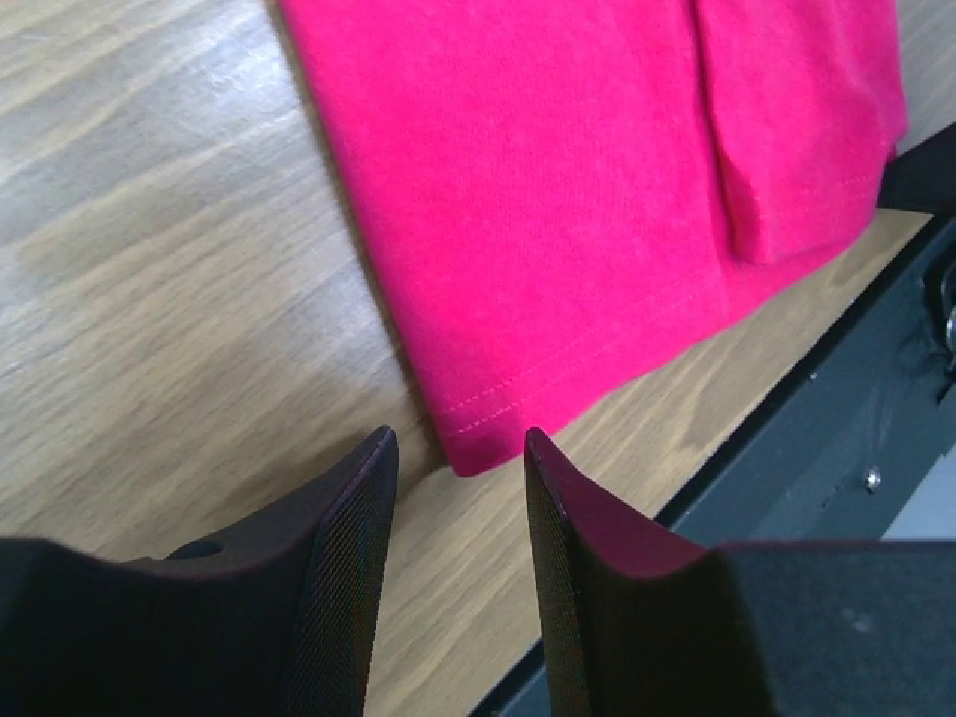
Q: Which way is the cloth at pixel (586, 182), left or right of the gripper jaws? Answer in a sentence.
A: To reach the cloth, the hand has to go right.
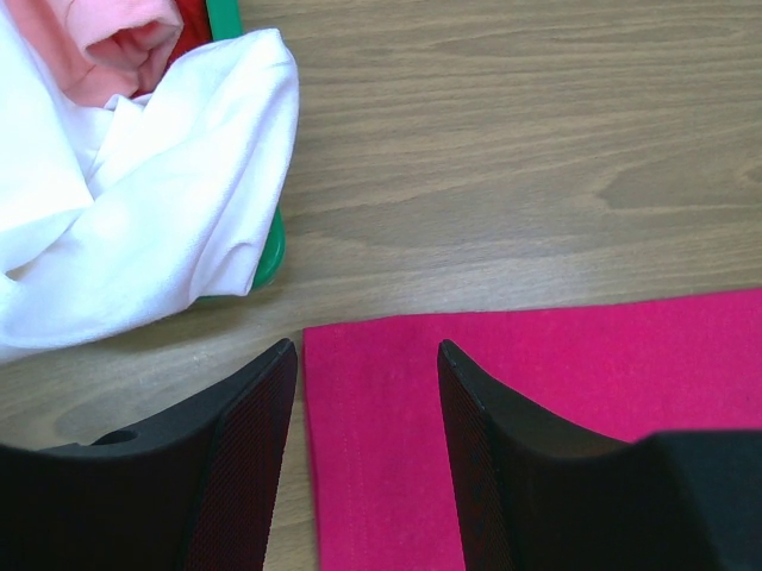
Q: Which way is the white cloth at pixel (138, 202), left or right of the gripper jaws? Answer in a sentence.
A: To reach the white cloth, the hand has to go left.
